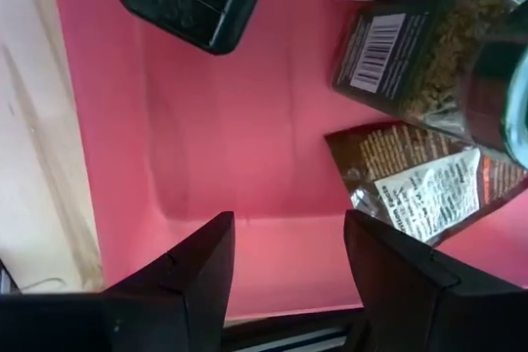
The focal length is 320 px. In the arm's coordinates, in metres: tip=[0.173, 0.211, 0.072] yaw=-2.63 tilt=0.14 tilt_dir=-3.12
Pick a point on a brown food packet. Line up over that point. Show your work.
Brown food packet: pixel (422, 181)
Going straight down, the gripper lands at: (267, 147)
Offset right in the image ≈ 0.086 m
Offset up in the image ≈ -0.016 m
Image right, in the arm's axes = (cos(yaw), sin(yaw)) = (cos(-2.63), sin(-2.63)) = (-0.872, -0.490)
Image up, in the arm's axes = (-sin(yaw), cos(yaw)) = (0.490, -0.872)
Move = offset right × image right + offset up × image up = 0.086 × (-0.872, -0.490) + (-0.016) × (0.490, -0.872) = (-0.083, -0.028) m
Goal = tip + move = (0.173, 0.211) + (-0.083, -0.028) = (0.090, 0.183) m
Distance to move = √((-0.083)² + (-0.028)²) = 0.088 m
Lined up before the move (within 0.02 m)? 0.088 ≥ 0.02, so no
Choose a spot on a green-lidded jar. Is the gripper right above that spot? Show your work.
Green-lidded jar: pixel (520, 82)
Going straight down, the gripper lands at: (267, 147)
Offset right in the image ≈ 0.046 m
Offset up in the image ≈ 0.051 m
Image right, in the arm's axes = (cos(yaw), sin(yaw)) = (cos(-2.63), sin(-2.63)) = (-0.872, -0.490)
Image up, in the arm's axes = (-sin(yaw), cos(yaw)) = (0.490, -0.872)
Move = offset right × image right + offset up × image up = 0.046 × (-0.872, -0.490) + 0.051 × (0.490, -0.872) = (-0.015, -0.067) m
Goal = tip + move = (0.173, 0.211) + (-0.015, -0.067) = (0.158, 0.144) m
Distance to move = √((-0.015)² + (-0.067)²) = 0.069 m
Lined up (within 0.02 m)? 0.069 ≥ 0.02, so no
